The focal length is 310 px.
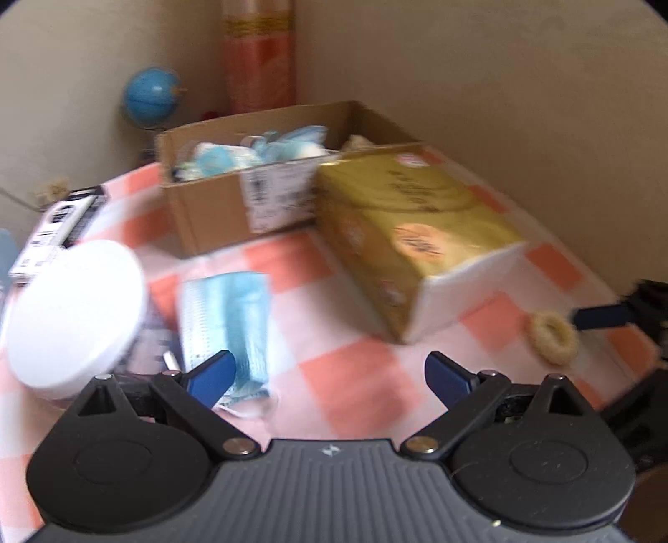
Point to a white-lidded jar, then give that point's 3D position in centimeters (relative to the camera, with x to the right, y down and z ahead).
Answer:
(75, 309), at (-12.5, 1.4, 11.3)

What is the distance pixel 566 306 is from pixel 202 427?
0.271 m

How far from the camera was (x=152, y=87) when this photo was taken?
0.685 metres

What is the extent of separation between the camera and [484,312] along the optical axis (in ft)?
0.673

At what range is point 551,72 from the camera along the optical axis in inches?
8.06

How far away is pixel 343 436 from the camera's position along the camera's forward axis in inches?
5.82

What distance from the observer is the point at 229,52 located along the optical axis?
651 millimetres

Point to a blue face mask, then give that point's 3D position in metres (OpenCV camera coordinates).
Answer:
(225, 321), at (-0.058, 0.023, 0.163)

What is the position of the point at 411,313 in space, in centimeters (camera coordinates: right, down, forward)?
(4.3, 1.8, 16.4)

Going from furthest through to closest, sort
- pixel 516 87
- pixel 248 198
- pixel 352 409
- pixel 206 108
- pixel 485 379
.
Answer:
pixel 206 108, pixel 516 87, pixel 248 198, pixel 352 409, pixel 485 379

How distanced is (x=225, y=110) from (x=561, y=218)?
114.8cm

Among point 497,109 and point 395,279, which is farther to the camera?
point 497,109

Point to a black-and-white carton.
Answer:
[58,230]

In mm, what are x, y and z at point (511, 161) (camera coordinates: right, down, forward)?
(215, -141, 305)

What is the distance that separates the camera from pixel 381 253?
0.578 feet

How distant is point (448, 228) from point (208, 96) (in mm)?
1147

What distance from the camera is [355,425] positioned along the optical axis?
5.99 inches

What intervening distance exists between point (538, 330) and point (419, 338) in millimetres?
92

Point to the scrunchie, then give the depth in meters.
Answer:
(553, 338), 0.180 meters

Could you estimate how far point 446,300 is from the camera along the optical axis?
0.167m

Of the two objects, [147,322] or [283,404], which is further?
[283,404]
